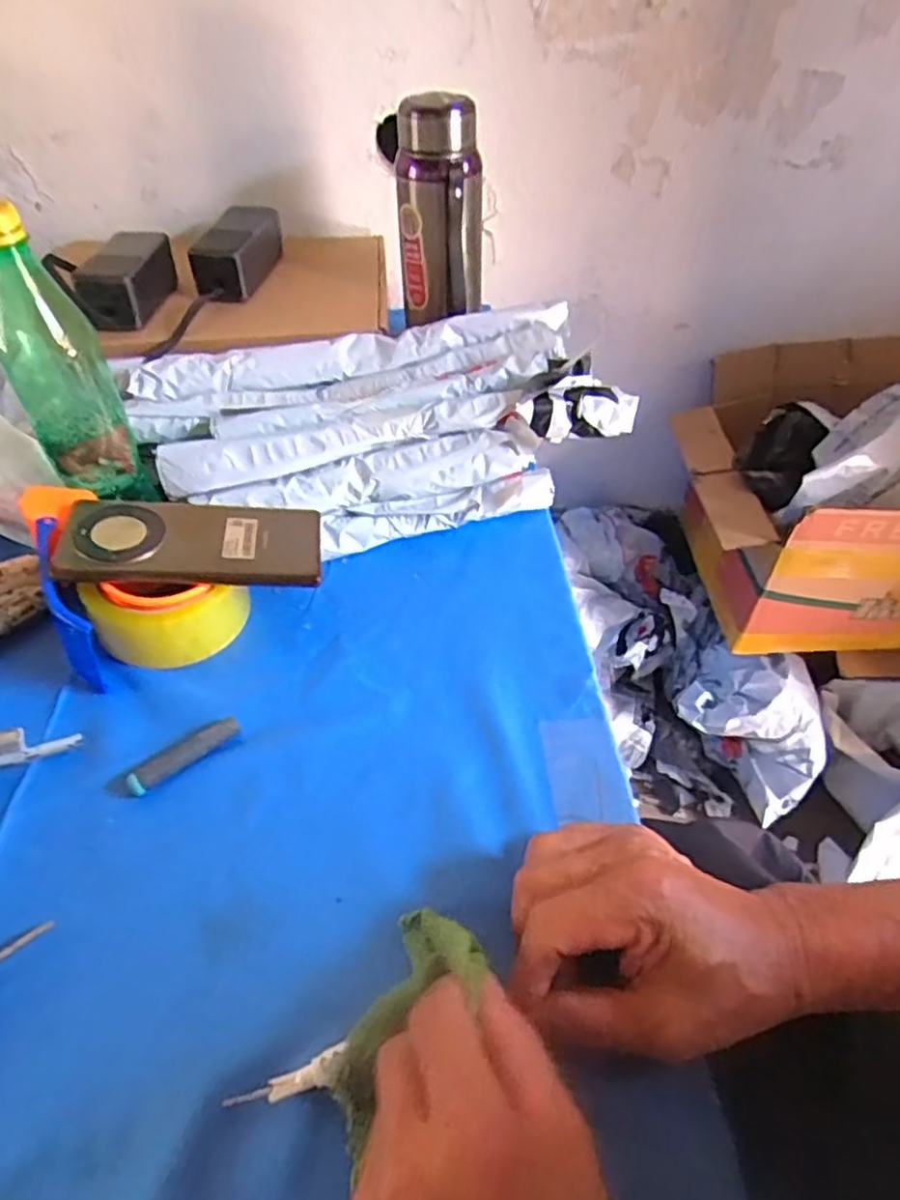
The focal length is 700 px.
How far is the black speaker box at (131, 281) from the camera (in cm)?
66.8
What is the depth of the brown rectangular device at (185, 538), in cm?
47.4
